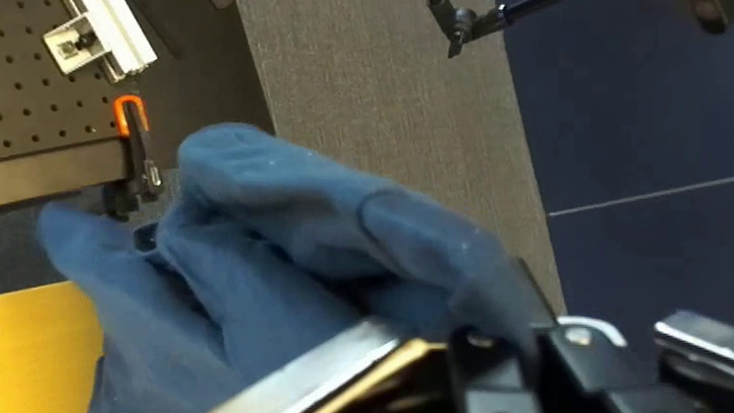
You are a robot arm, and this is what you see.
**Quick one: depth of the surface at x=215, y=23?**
It's 800 mm away.

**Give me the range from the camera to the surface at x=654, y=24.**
I'd estimate 1864 mm.

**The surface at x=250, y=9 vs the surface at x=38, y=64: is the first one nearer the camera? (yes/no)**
No.

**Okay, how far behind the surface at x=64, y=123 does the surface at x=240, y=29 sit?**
139 mm.

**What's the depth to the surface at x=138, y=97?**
Close to 728 mm.

